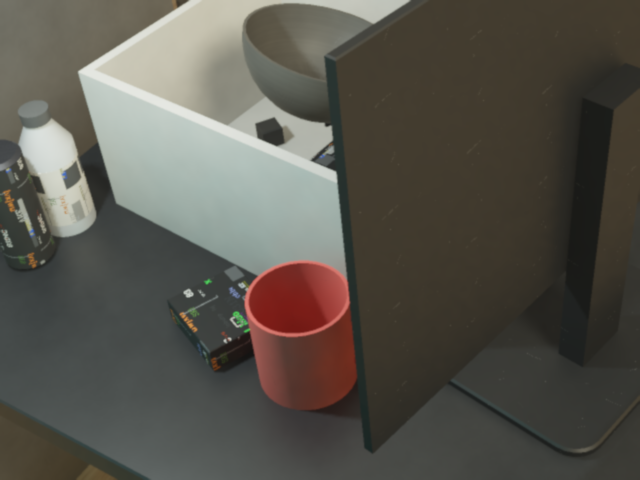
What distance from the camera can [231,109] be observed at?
1.213 metres

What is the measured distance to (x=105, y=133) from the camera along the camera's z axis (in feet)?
3.468

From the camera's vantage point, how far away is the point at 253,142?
90.6 cm

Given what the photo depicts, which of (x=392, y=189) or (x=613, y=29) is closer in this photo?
(x=392, y=189)

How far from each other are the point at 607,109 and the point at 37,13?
869mm

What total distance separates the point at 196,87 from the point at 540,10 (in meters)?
0.585

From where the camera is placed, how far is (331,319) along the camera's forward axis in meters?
0.933

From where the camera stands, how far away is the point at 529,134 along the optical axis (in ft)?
2.270

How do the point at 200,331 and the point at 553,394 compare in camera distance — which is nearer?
the point at 553,394

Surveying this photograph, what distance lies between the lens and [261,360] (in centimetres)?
87.8

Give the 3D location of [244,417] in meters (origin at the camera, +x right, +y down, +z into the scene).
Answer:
(-0.066, 0.154, 0.896)

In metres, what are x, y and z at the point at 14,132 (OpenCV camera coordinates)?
(-0.406, -0.143, 1.370)

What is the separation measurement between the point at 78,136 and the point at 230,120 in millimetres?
353

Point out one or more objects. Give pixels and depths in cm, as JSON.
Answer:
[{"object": "monitor", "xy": [493, 212], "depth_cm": 70.2}, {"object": "can", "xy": [21, 213], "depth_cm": 101.5}]

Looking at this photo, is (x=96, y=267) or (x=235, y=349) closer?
(x=235, y=349)

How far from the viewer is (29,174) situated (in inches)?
39.93

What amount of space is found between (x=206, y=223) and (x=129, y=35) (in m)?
0.573

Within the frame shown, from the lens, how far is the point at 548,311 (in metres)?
0.942
